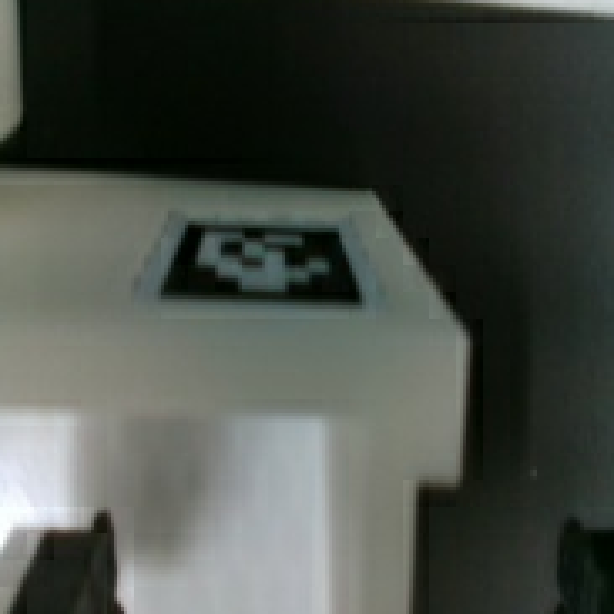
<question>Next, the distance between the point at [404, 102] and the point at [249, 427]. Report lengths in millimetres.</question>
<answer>40</answer>
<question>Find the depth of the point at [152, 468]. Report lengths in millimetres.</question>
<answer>91</answer>
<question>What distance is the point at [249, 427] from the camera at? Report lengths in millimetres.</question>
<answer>91</answer>
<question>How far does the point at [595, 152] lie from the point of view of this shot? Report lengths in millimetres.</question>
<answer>90</answer>
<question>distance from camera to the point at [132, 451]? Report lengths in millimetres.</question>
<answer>90</answer>
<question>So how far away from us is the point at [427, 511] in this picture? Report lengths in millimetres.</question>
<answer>97</answer>
